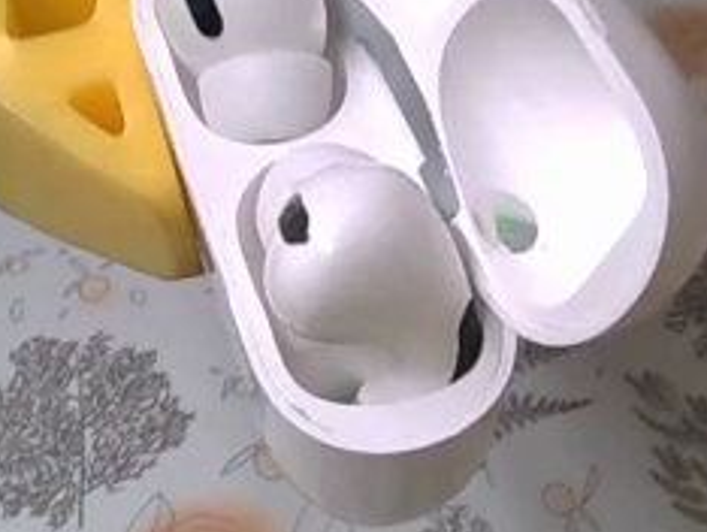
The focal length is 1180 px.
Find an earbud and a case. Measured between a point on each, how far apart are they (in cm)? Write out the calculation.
Earbud: at (243, 4), depth ≈ 10.4 cm
Case: at (497, 77), depth ≈ 9.7 cm
Gap across the image ≈ 2.2 cm
Depth gap = 10.4 − 9.7 = 0.7 cm
Straight-line distance = √(gap across the image² + depth gap²) = √(2.2² + 0.7²) = 2.3 cm
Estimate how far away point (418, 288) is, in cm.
9.0
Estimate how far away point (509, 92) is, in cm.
9.6
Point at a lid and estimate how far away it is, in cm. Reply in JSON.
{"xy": [566, 125], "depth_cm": 9.0}
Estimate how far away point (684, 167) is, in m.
0.082
